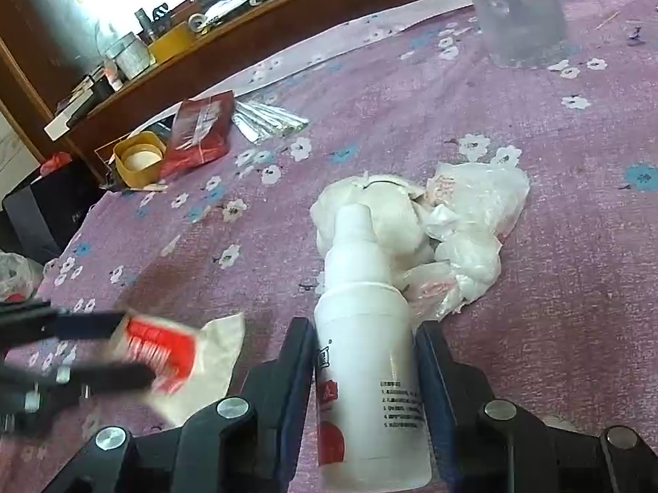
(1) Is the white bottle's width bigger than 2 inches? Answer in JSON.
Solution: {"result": false}
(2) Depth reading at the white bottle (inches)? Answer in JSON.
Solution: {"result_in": 3.7}
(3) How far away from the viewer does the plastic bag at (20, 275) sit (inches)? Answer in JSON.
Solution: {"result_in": 35.7}
